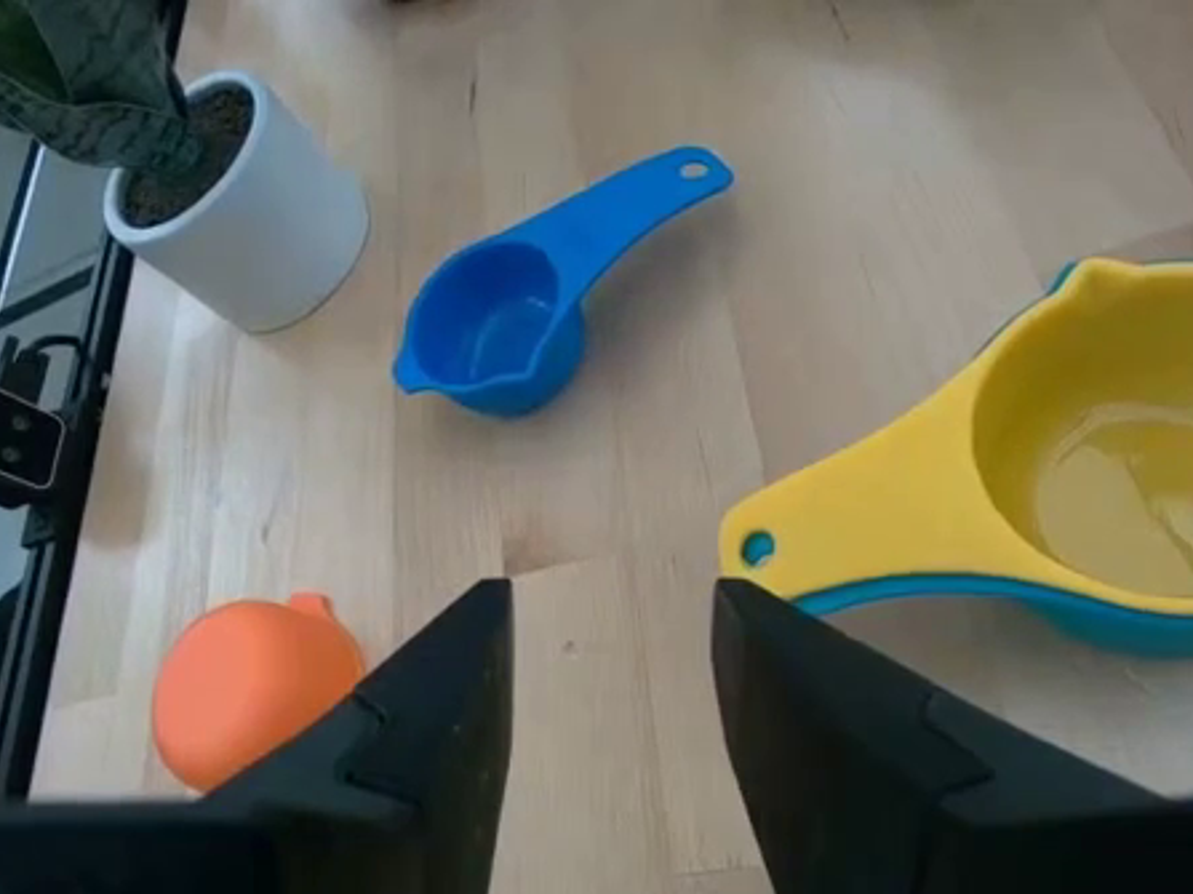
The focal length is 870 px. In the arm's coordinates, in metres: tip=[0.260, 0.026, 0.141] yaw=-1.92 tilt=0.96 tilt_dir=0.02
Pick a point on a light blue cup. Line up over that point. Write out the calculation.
Light blue cup: at (1188, 620)
Where the gripper would land: (843, 804)
Error right in the picture ~ 0.078 m
Error up in the picture ~ 0.022 m
Picture right, in the arm's axes = (cos(yaw), sin(yaw)) = (cos(-1.92), sin(-1.92)) = (-0.342, -0.940)
Picture up, in the arm's axes = (-sin(yaw), cos(yaw)) = (0.940, -0.342)
Move = error right * picture right + error up * picture up = 0.078 * (-0.342, -0.940) + 0.022 * (0.940, -0.342) = (-0.006, -0.081) m
Target = tip + move = (0.260, 0.026) + (-0.006, -0.081) = (0.254, -0.055) m
Distance to move = sqrt((-0.006)**2 + (-0.081)**2) = 0.081 m
Already lined up (within 0.02 m)? 0.081 >= 0.02, so no
